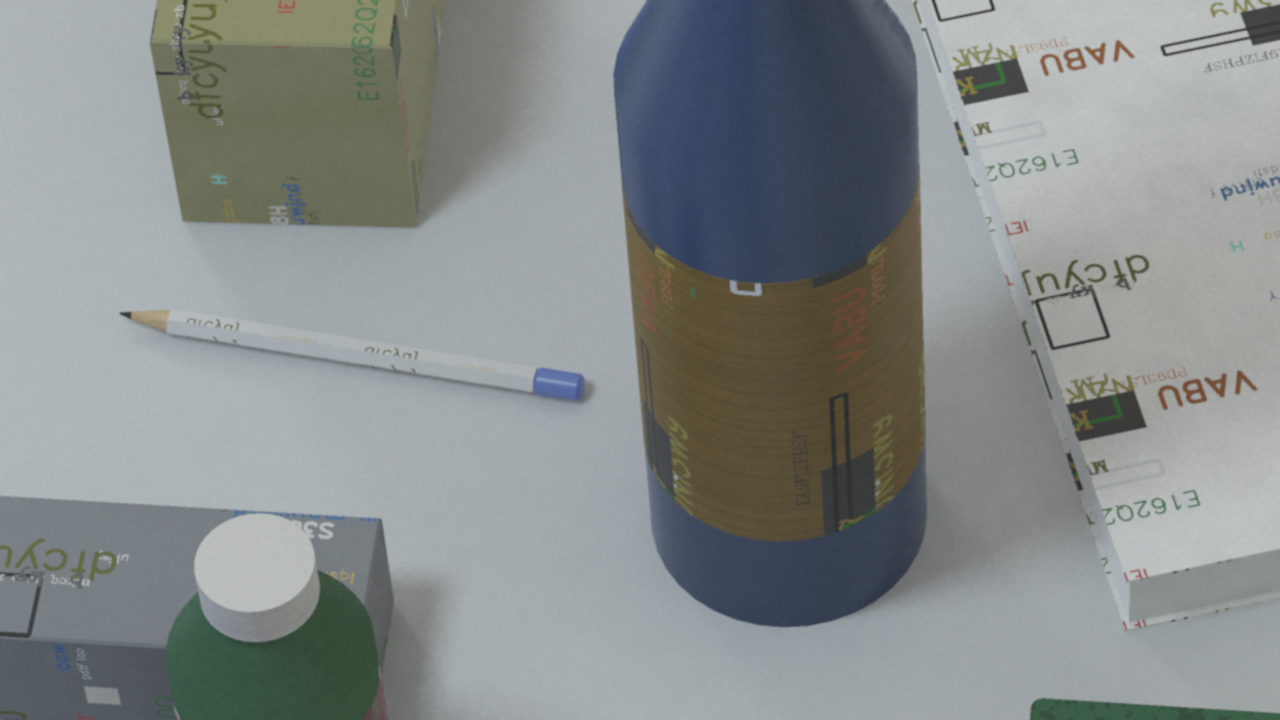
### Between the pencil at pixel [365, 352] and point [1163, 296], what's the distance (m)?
0.22 meters.

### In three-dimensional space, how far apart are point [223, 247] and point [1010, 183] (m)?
0.23 meters.

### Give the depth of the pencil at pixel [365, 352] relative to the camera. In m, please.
1.61 meters.

